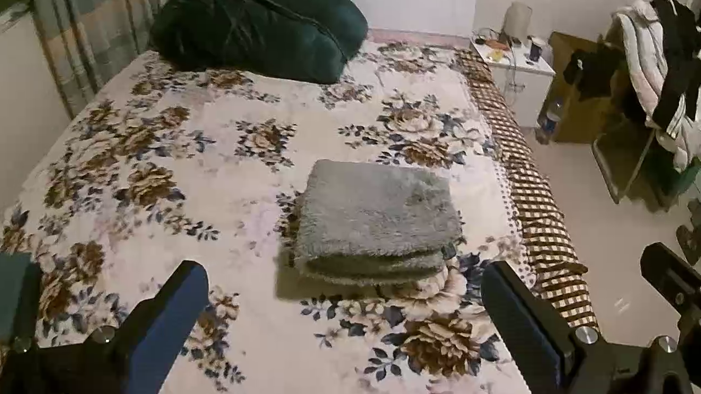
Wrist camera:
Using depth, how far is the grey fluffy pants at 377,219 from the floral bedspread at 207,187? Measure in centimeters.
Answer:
47.3 cm
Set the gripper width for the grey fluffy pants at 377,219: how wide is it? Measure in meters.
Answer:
0.291 m
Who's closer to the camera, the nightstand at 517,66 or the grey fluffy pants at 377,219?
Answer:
the grey fluffy pants
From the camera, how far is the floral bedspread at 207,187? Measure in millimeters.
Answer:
825 mm
